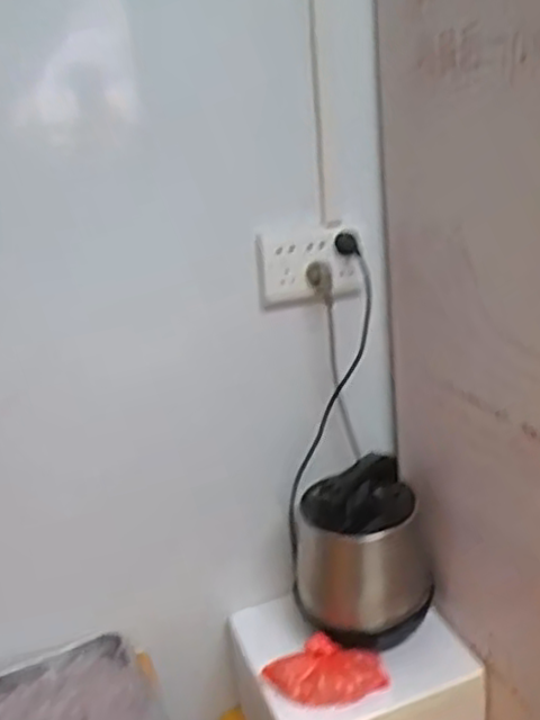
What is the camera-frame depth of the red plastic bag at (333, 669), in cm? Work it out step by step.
Edge pixels: (260, 672), (388, 673)
True size parallel to the image plane ≈ 16.6 cm
Size in the image = √((388 − 260)² + (673 − 672)²) = 128 px
Focal length ≈ 780 px
Depth = focal length × true size / size in the image = 780 × 16.6 / 128 = 101.2 cm
